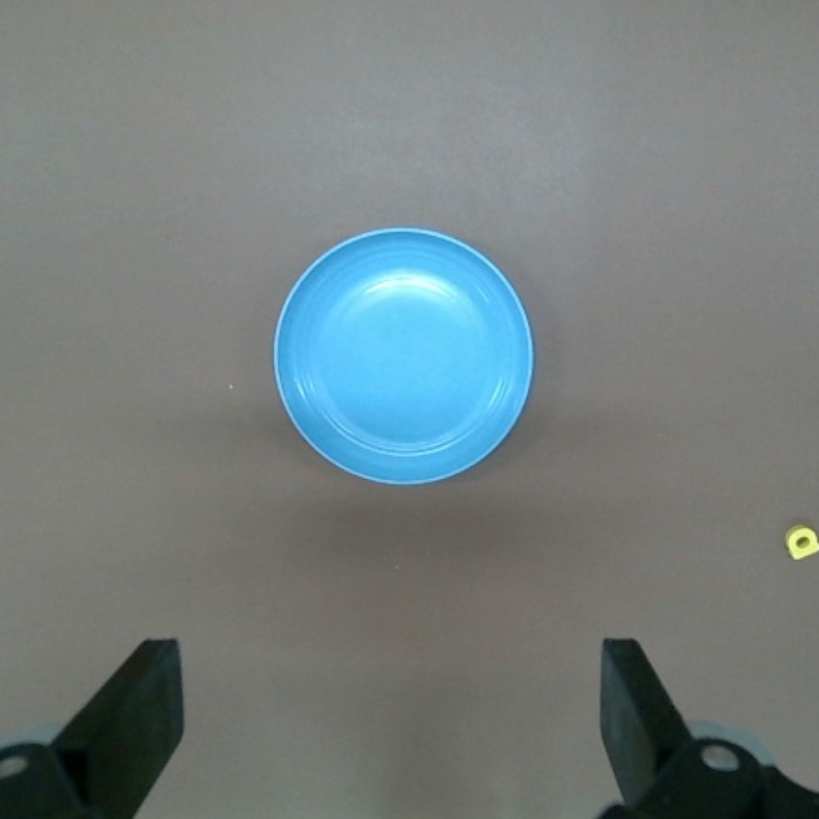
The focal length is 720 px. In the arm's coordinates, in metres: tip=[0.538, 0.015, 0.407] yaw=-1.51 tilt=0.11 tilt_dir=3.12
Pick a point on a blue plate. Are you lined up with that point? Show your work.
Blue plate: pixel (402, 350)
Where the gripper would land: (429, 362)
Gap right in the picture ≈ -0.020 m
Gap up in the picture ≈ 0.009 m
Picture right, in the arm's axes = (cos(yaw), sin(yaw)) = (cos(-1.51), sin(-1.51)) = (0.061, -0.998)
Picture up, in the arm's axes = (-sin(yaw), cos(yaw)) = (0.998, 0.061)
Move = gap right × picture right + gap up × picture up = -0.020 × (0.061, -0.998) + 0.009 × (0.998, 0.061) = (0.008, 0.021) m
Goal = tip + move = (0.538, 0.015) + (0.008, 0.021) = (0.546, 0.036) m
Length of the move = √(0.008² + 0.021²) = 0.022 m
Lined up (within 0.02 m)? 0.022 ≥ 0.02, so no
